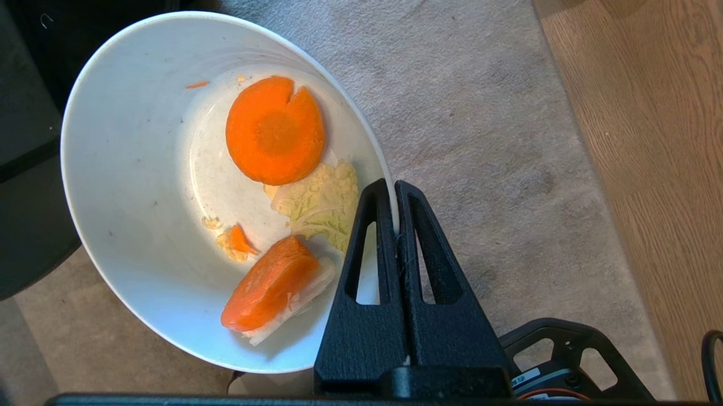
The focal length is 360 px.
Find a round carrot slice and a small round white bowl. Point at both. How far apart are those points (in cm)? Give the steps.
Round carrot slice: at (274, 124), depth ≈ 14.5 cm
Small round white bowl: at (151, 175), depth ≈ 15.4 cm
Offset in the image plane ≈ 5.8 cm
Depth offset = 15.4 − 14.5 = 0.9 cm
Distance = √(offset in the image plane² + depth offset²) = √(5.8² + 0.9²) = 5.9 cm
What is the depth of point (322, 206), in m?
0.152
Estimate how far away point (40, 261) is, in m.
0.432
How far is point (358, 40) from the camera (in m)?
0.758
